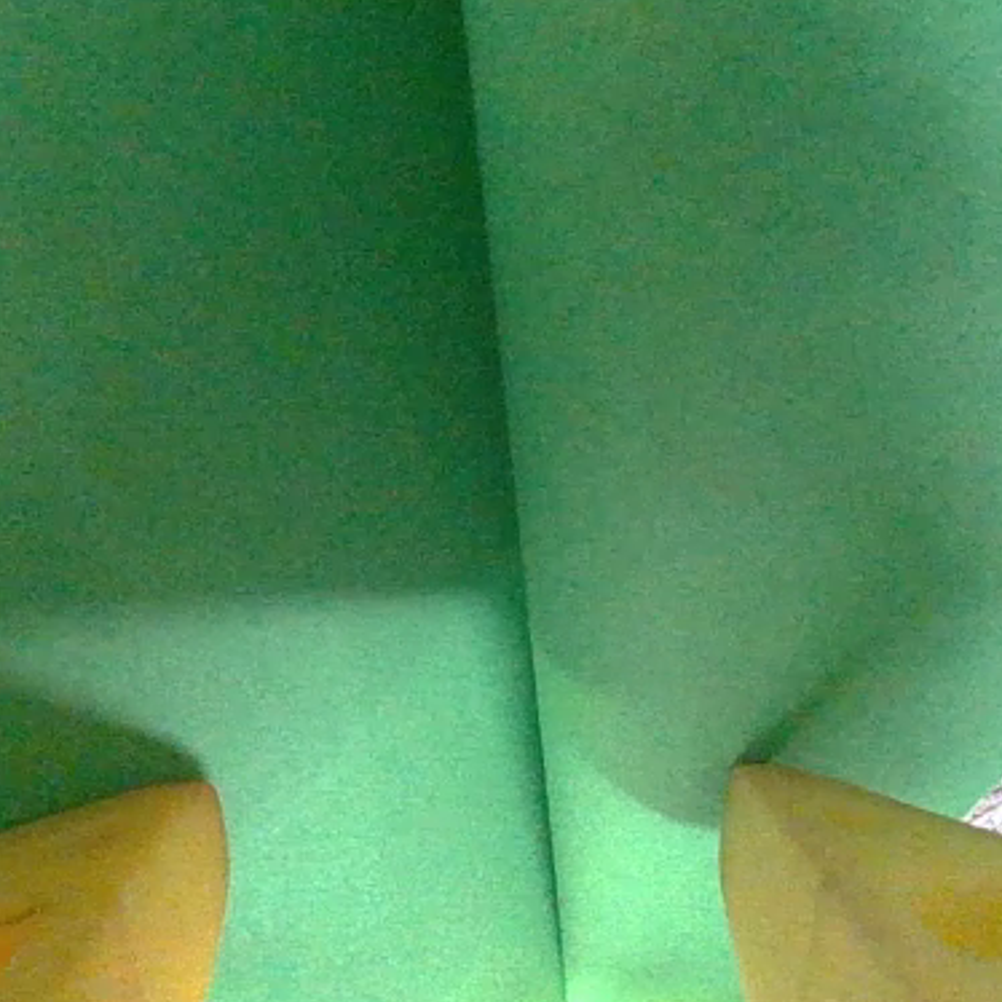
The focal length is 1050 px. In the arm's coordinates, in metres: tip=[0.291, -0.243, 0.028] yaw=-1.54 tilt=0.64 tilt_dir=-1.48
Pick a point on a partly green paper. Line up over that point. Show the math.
Partly green paper: pixel (127, 81)
Where the gripper would land: (393, 753)
Error right in the image ≈ -0.017 m
Error up in the image ≈ 0.064 m
Image right, in the arm's axes = (cos(yaw), sin(yaw)) = (cos(-1.54), sin(-1.54)) = (0.031, -1.000)
Image up, in the arm's axes = (-sin(yaw), cos(yaw)) = (1.000, 0.031)
Move = error right * image right + error up * image up = -0.017 * (0.031, -1.000) + 0.064 * (1.000, 0.031) = (0.063, 0.019) m
Goal = tip + move = (0.291, -0.243) + (0.063, 0.019) = (0.354, -0.224) m
Length of the move = sqrt(0.063^2 + 0.019^2) = 0.066 m
Lined up already (within 0.02 m)? 0.066 >= 0.02, so no
